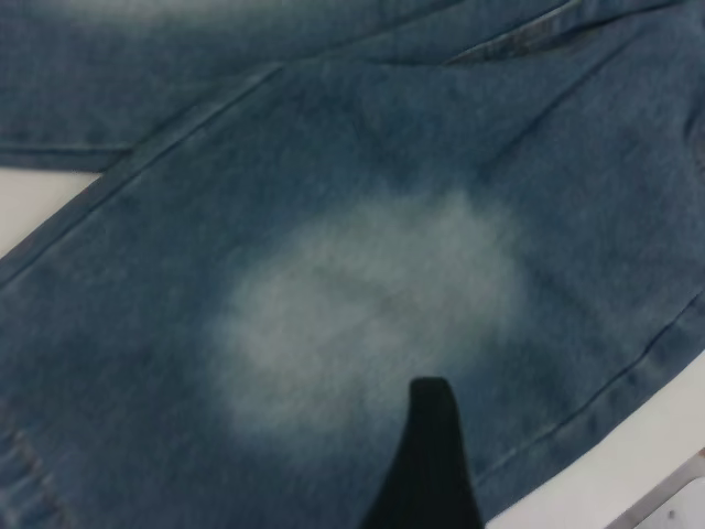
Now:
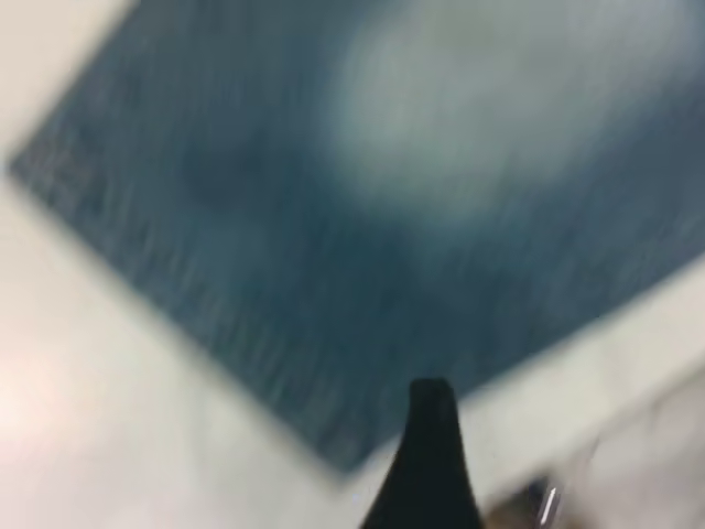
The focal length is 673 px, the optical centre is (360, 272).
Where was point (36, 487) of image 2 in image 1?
out of view
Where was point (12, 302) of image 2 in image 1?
out of view
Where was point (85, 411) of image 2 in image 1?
out of view
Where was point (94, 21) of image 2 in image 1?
[33, 210]
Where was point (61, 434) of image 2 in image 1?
out of view
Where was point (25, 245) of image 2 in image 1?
out of view
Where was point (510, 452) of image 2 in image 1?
out of view
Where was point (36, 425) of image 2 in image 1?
out of view
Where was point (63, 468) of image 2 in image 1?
out of view
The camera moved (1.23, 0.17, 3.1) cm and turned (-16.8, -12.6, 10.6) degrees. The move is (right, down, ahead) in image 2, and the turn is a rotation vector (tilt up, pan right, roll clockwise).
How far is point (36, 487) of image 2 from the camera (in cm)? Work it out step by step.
In image 1: out of view, so can't triangulate
Depth: about 21.4 cm
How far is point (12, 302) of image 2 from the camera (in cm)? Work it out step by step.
In image 1: out of view, so can't triangulate
Depth: about 20.6 cm
